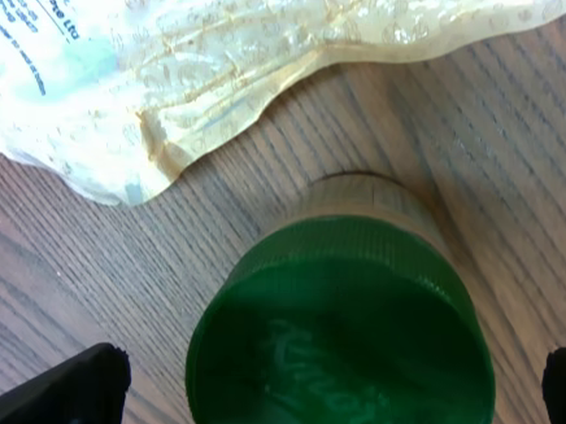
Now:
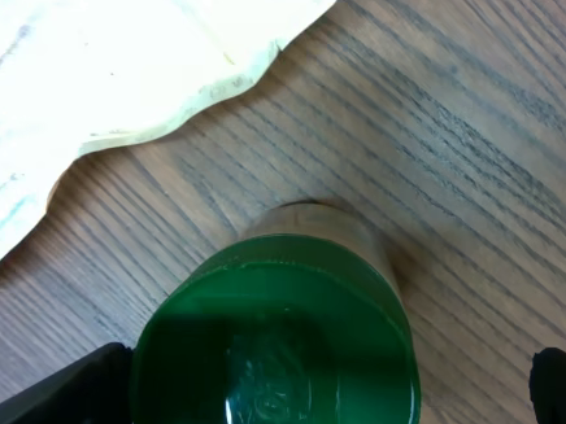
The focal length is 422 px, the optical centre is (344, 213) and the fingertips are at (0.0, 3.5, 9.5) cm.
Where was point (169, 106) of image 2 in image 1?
[433, 28]
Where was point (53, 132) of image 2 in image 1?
[291, 31]
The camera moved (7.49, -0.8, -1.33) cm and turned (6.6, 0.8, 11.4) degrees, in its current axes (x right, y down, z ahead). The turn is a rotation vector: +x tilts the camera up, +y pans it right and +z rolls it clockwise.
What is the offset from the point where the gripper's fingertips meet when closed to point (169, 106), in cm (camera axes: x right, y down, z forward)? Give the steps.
In image 1: (433, 28)
Lens distortion: small
Corrected for the turn = (433, 28) rotated by (-6.6, -0.8, -11.4) degrees = (391, 71)
Shift in x = 391 - 169 = 222 px
Pixels from centre = 391 - 344 = 47 px
Depth = (focal length · move right - pixels from centre · move ahead) / shift = (422 · 7.49 - 47 · (-1.33)) / 222 = (3160.78 - (-62.51)) / 222 = 3223.29 / 222 = 14.5 cm
Right of the camera = (x - centre x) · depth / focal length = (169 - 344) · 14.5 / 422 = -6.0 cm
Down from the camera = (y - centre y) · depth / focal length = (106 - 213) · 14.5 / 422 = -3.7 cm
Offset = (right, down, depth) - fingertips = (-6.0, -3.7, 14.5) - (0.0, 3.5, 9.5) = (-6.0, -7.2, 5.0) cm
Between the fingers? no
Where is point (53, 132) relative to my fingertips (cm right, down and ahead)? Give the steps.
In image 1: (291, 31)
Lens distortion: small
Corrected for the turn = (291, 31) rotated by (-6.6, -0.8, -11.4) degrees = (258, 99)
Shift in x = 258 - 53 = 205 px
Pixels from centre = 258 - 344 = -86 px
Depth = (focal length · move right - pixels from centre · move ahead) / shift = (422 · 7.49 - (-86) · (-1.33)) / 205 = (3160.78 - 114.38) / 205 = 3046.4 / 205 = 14.9 cm
Right of the camera = (x - centre x) · depth / focal length = (53 - 344) · 14.9 / 422 = -10.3 cm
Down from the camera = (y - centre y) · depth / focal length = (132 - 213) · 14.9 / 422 = -2.9 cm
Offset = (right, down, depth) - fingertips = (-10.3, -2.9, 14.9) - (0.0, 3.5, 9.5) = (-10.3, -6.4, 5.4) cm
Between the fingers? no
